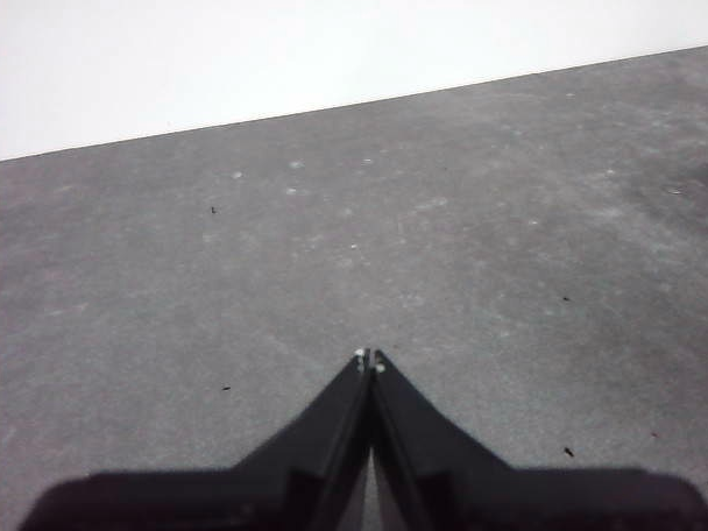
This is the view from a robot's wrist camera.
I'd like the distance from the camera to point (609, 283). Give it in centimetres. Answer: 35.6 cm or so.
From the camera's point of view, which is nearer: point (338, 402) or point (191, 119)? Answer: I'd say point (338, 402).
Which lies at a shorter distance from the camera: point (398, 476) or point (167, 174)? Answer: The closer one is point (398, 476).
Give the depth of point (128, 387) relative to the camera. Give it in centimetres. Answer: The depth is 31.6 cm.
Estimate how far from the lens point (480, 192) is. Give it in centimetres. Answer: Roughly 49.4 cm from the viewpoint.
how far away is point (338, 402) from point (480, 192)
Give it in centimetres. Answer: Just about 42.2 cm.
